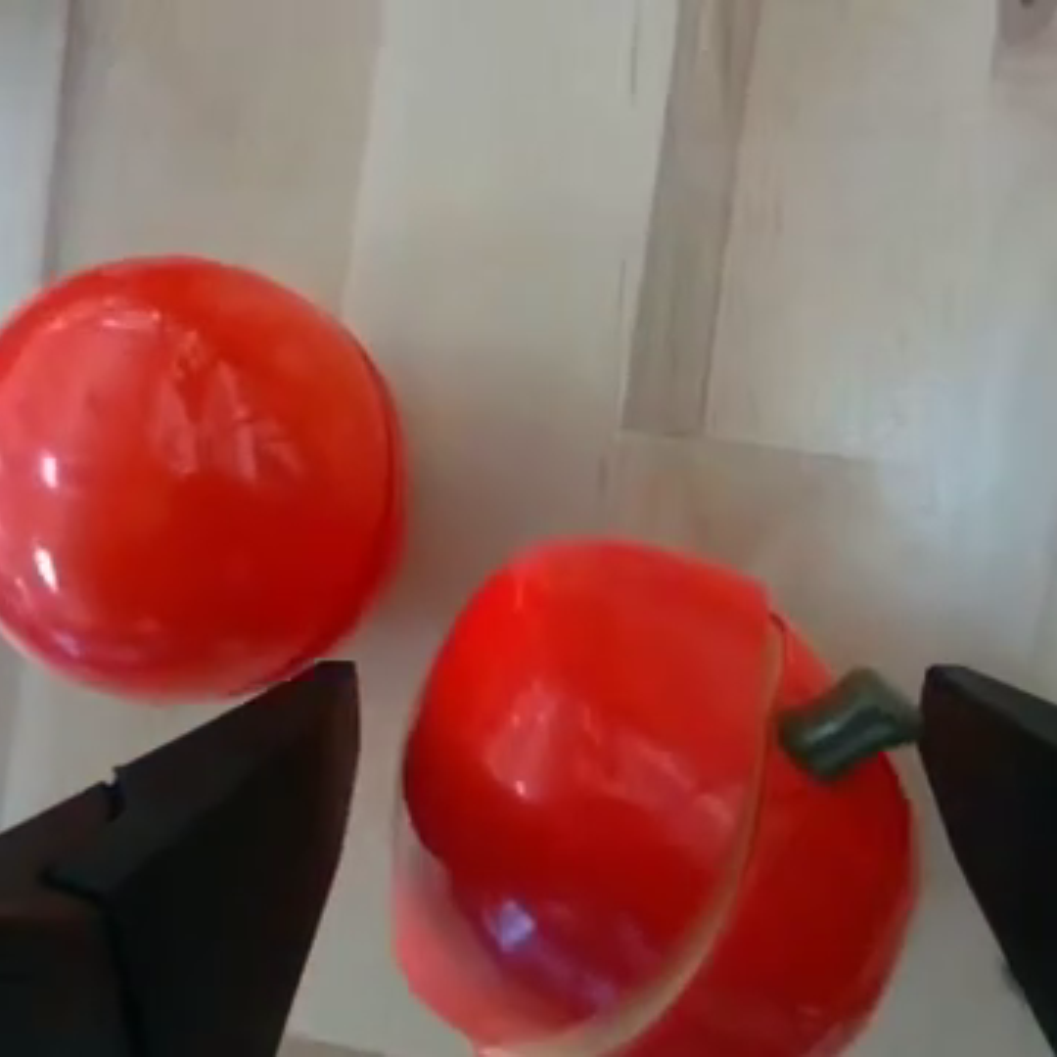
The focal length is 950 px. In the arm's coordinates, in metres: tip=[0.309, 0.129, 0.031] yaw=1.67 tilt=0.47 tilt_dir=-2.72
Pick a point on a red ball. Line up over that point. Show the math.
Red ball: at (174, 494)
Where the gripper would land: (645, 703)
Gap right in the image: about -0.047 m
Gap up in the image: about 0.023 m
Image right, in the arm's axes = (cos(yaw), sin(yaw)) = (cos(1.67), sin(1.67)) = (-0.099, 0.995)
Image up, in the arm's axes = (-sin(yaw), cos(yaw)) = (-0.995, -0.099)
Move = gap right * image right + gap up * image up = -0.047 * (-0.099, 0.995) + 0.023 * (-0.995, -0.099) = (-0.018, -0.049) m
Goal = tip + move = (0.309, 0.129) + (-0.018, -0.049) = (0.291, 0.080) m
Distance to move = sqrt((-0.018)^2 + (-0.049)^2) = 0.052 m
Lined up before moving (within 0.02 m)? 0.052 >= 0.02, so no
